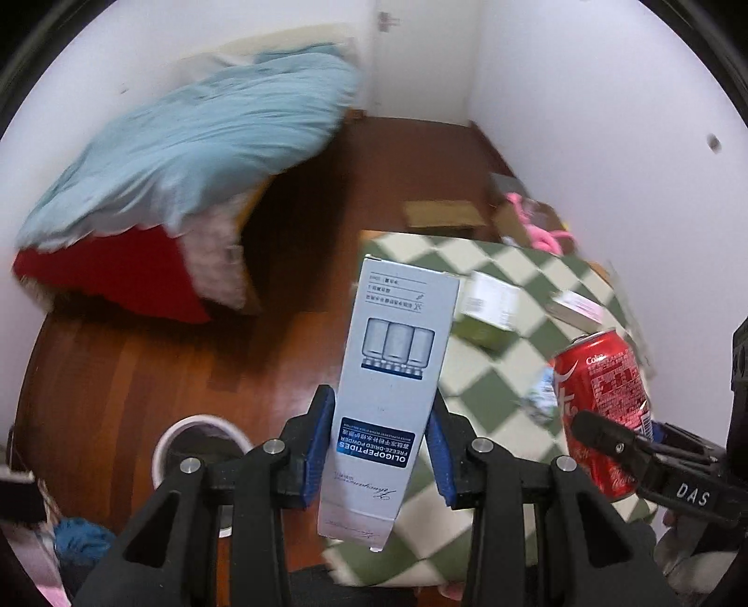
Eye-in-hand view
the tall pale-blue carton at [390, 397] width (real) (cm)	3.4
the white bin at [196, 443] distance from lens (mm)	511
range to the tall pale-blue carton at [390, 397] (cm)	9.7
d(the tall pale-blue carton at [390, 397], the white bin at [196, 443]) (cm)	64.0
